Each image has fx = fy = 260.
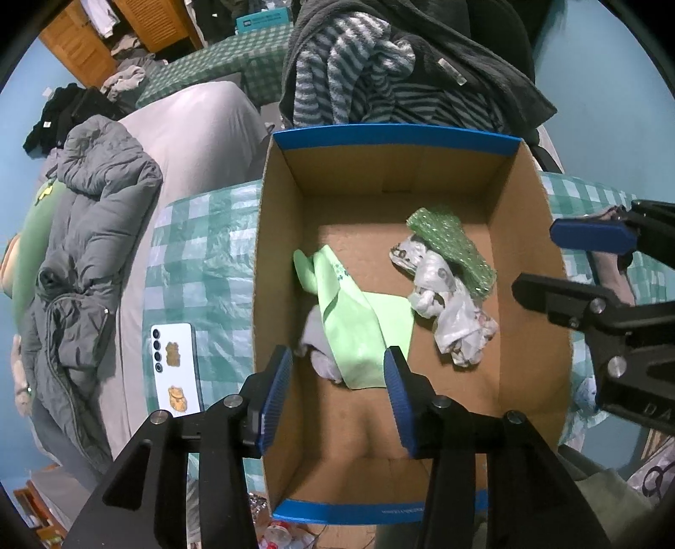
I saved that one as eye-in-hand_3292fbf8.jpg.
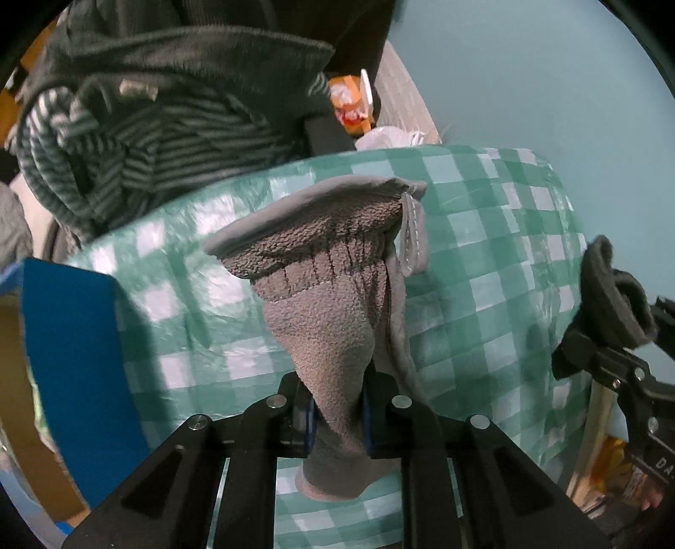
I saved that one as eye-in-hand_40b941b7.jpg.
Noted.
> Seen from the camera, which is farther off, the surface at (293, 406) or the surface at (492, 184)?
surface at (492, 184)
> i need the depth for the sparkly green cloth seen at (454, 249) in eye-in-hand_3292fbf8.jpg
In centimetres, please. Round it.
23
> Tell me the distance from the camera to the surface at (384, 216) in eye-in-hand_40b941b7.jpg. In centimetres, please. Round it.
8
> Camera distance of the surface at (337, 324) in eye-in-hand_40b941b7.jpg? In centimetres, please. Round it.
8
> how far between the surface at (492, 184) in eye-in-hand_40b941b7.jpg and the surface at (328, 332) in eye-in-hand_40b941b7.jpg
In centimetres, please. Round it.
25
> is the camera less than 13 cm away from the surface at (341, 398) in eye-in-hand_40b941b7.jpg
yes
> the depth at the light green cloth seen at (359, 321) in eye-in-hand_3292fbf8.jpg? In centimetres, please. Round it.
23
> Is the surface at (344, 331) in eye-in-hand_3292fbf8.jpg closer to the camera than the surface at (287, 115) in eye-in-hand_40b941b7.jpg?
yes
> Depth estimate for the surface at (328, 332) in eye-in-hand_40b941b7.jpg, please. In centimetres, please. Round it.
8
